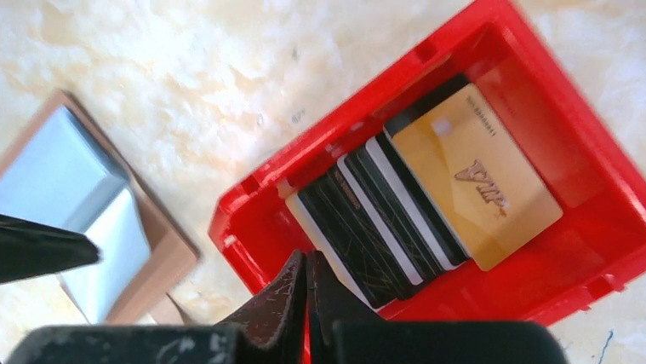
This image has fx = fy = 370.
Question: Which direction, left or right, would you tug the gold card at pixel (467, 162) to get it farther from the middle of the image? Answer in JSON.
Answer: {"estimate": "right"}

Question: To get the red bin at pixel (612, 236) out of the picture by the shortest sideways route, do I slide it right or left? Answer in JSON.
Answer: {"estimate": "right"}

